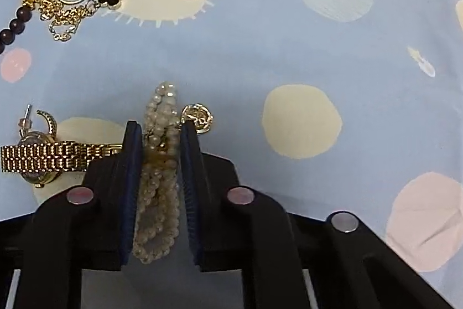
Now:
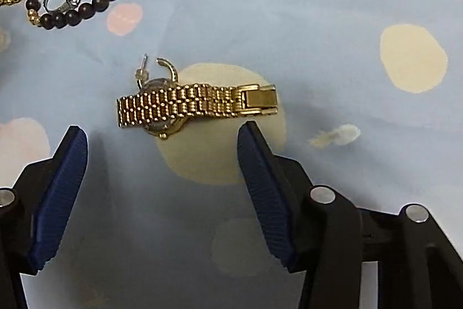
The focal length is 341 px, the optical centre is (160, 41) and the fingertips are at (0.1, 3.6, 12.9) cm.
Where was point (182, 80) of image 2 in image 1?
[59, 134]
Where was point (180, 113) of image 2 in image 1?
[49, 168]
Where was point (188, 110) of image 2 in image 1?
[56, 166]
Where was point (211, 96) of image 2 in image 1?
[78, 153]
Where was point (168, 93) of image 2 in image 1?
[40, 149]
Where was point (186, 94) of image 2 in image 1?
[55, 151]
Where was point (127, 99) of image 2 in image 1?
[8, 148]
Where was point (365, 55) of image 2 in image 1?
[246, 117]
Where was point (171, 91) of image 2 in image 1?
[43, 147]
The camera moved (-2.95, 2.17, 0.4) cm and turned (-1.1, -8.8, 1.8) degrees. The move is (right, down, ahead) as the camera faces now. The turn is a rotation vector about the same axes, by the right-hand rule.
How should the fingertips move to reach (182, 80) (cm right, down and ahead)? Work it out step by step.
Match in image 1: (59, 134)
Lens distortion: too large to triangulate
Depth by eye ~ 14.2 cm
Right of the camera = (x - centre x) * depth / focal length = (182 - 160) * 14.2 / 341 = 0.9 cm
Down from the camera = (y - centre y) * depth / focal length = (80 - 41) * 14.2 / 341 = 1.6 cm
From the fingertips = (right, down, depth) - fingertips = (0.9, 1.6, 14.2) - (0.1, 3.6, 12.9) = (0.8, -2.0, 1.3) cm
Between the fingers? no
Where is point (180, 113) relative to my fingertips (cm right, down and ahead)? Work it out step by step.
Match in image 1: (49, 168)
Lens distortion: too large to triangulate
Depth by eye ~ 12.5 cm
Right of the camera = (x - centre x) * depth / focal length = (180 - 160) * 12.5 / 341 = 0.7 cm
Down from the camera = (y - centre y) * depth / focal length = (113 - 41) * 12.5 / 341 = 2.6 cm
From the fingertips = (right, down, depth) - fingertips = (0.7, 2.6, 12.5) - (0.1, 3.6, 12.9) = (0.6, -1.0, -0.4) cm
Between the fingers? maybe
